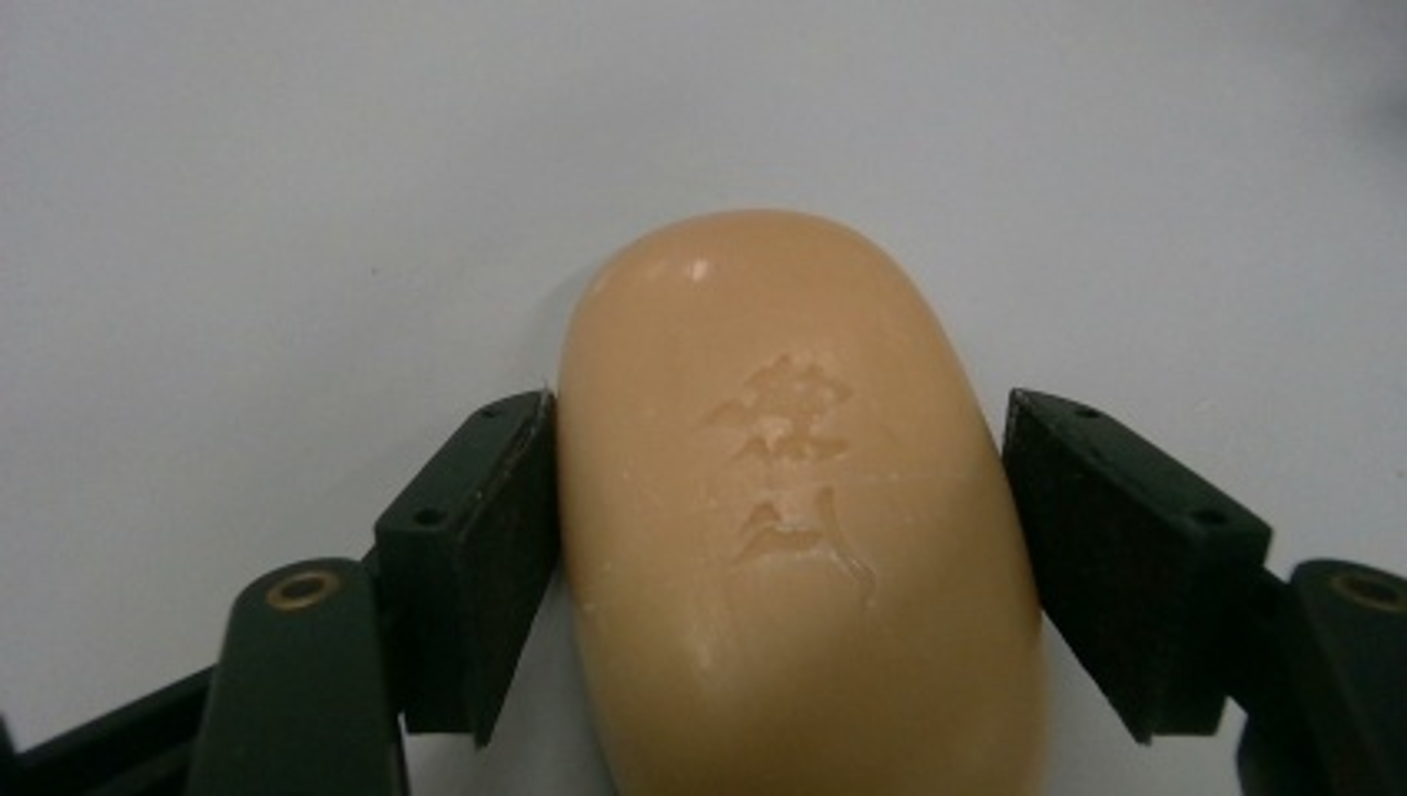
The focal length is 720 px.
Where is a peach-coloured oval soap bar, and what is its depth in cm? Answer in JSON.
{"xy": [804, 592], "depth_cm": 7.2}
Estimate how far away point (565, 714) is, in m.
0.098
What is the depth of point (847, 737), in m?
0.069
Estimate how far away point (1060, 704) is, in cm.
9.4
